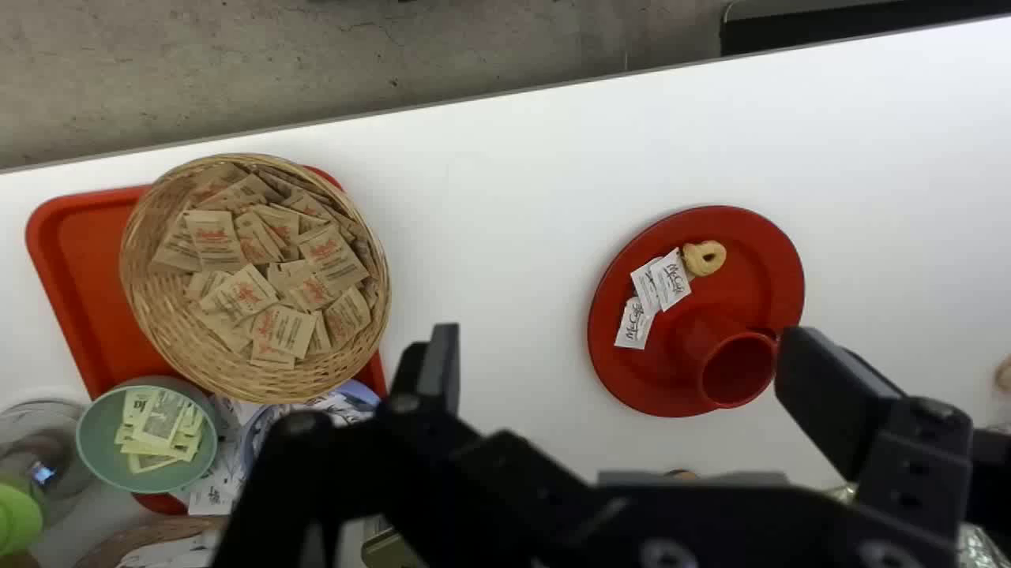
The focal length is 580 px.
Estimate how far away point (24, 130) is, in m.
1.147
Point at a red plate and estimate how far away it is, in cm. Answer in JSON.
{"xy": [758, 261], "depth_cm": 65.7}
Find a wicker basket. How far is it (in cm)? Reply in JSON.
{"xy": [372, 315], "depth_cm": 51.2}
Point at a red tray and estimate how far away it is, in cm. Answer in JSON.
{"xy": [74, 267], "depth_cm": 51.3}
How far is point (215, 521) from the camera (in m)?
0.559
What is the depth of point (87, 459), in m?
0.499
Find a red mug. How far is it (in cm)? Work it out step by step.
Location: (738, 371)
Opposite edges: (699, 396), (739, 322)
Apparent size = √((739 − 699)² + (396 − 322)²) = 84 px
Physical size ≈ 9.6 cm
Depth = focal length × physical size ÷ apparent size = 580 × 9.6 ÷ 84 = 66.3 cm
